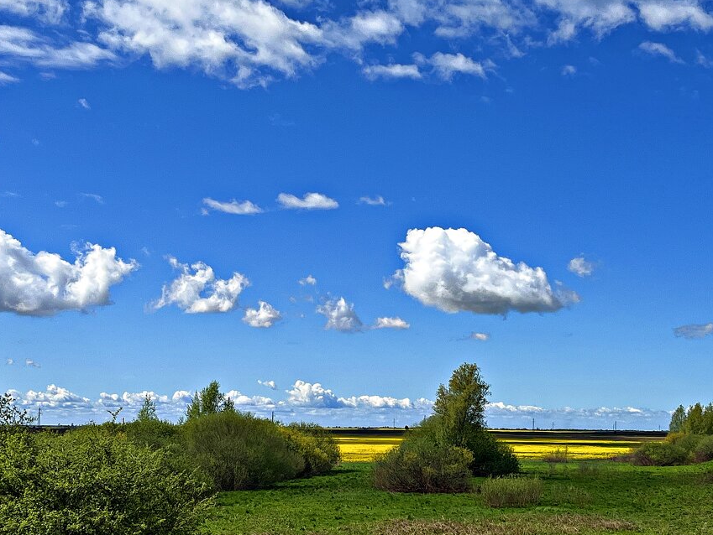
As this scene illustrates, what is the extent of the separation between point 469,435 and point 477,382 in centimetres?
454

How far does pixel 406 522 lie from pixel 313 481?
30.1 metres

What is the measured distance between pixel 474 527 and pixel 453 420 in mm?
28313

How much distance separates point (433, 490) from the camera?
55.0 m

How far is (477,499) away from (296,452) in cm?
2589

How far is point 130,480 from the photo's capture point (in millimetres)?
17976

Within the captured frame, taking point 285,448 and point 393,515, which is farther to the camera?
point 285,448

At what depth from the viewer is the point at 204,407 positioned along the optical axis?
77.5 metres

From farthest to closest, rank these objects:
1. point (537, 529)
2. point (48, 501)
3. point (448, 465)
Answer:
point (448, 465), point (537, 529), point (48, 501)

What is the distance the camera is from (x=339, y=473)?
7461cm

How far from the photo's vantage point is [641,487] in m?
58.2

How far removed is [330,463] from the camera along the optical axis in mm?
75741

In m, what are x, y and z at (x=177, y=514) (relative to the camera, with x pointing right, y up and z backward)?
(-4.36, -6.04, -18.77)

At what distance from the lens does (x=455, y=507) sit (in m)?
44.3

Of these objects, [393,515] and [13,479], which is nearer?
[13,479]

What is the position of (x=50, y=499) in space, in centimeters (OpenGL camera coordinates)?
(-693, -528, -1753)

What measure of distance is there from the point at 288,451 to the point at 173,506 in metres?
49.1

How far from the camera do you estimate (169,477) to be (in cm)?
1903

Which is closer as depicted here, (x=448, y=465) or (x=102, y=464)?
(x=102, y=464)

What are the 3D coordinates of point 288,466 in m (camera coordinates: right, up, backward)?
(-5.62, -16.58, -63.52)

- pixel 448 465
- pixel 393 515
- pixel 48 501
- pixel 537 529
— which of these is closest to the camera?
pixel 48 501

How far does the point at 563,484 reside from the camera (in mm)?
57308

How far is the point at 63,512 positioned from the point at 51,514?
1.06 feet
